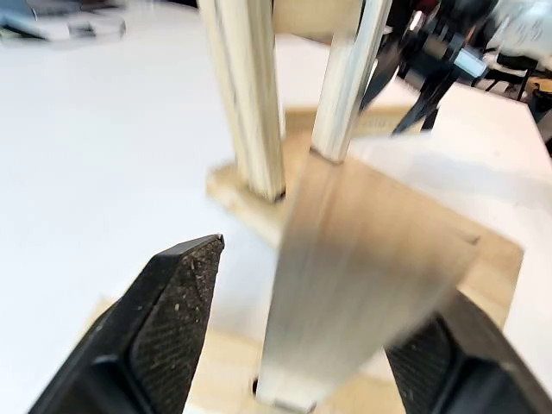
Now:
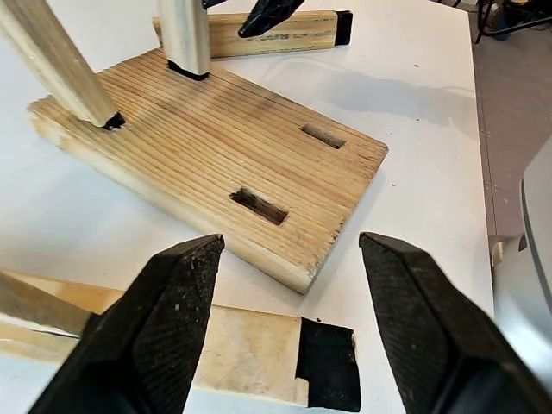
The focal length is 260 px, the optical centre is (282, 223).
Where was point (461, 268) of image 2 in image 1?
out of view
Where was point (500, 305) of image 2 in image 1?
out of view
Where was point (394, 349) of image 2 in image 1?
on the gripper
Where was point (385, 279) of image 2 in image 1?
on the gripper
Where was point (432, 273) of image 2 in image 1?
on the gripper
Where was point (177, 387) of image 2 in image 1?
on the gripper
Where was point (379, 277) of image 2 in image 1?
on the gripper
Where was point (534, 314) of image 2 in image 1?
out of view
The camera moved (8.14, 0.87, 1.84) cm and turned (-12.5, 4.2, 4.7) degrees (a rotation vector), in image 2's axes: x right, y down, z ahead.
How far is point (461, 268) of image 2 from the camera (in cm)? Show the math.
In image 1: out of view, so can't triangulate
Estimated depth ≈ 19.5 cm
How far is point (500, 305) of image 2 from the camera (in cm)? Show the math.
In image 1: out of view, so can't triangulate
Estimated depth ≈ 17.7 cm
